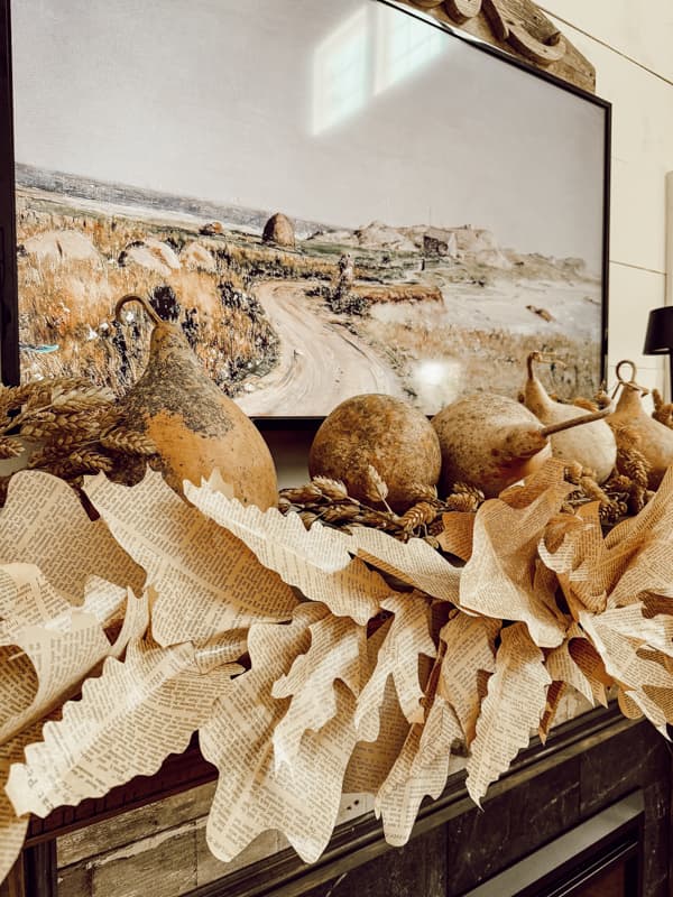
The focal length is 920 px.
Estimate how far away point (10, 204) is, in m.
0.905
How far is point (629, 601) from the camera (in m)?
0.774
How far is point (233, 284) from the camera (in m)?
1.068
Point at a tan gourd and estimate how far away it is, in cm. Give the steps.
Location: (194, 421)
Edge pixels: (116, 308), (264, 508)
Apparent size = √((264 − 116)² + (508 − 308)²) = 249 px
Actual size ≈ 21.0 cm
Depth = focal length × actual size ÷ apparent size = 920 × 21.0 ÷ 249 = 77.6 cm
